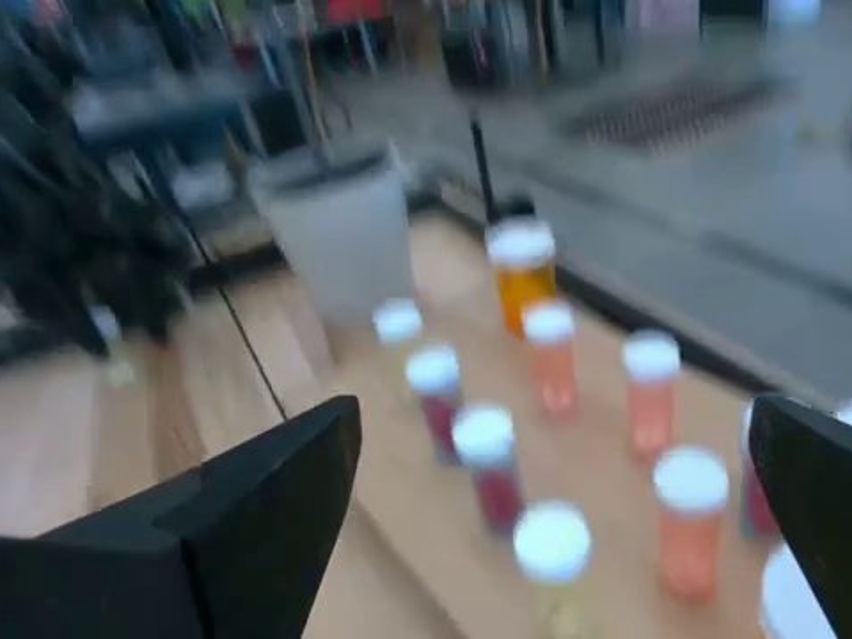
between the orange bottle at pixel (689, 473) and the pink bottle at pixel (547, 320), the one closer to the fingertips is the orange bottle.
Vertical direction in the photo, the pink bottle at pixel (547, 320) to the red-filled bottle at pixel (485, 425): down.
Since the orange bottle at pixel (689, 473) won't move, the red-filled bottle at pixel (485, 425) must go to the right in the image to meet it.
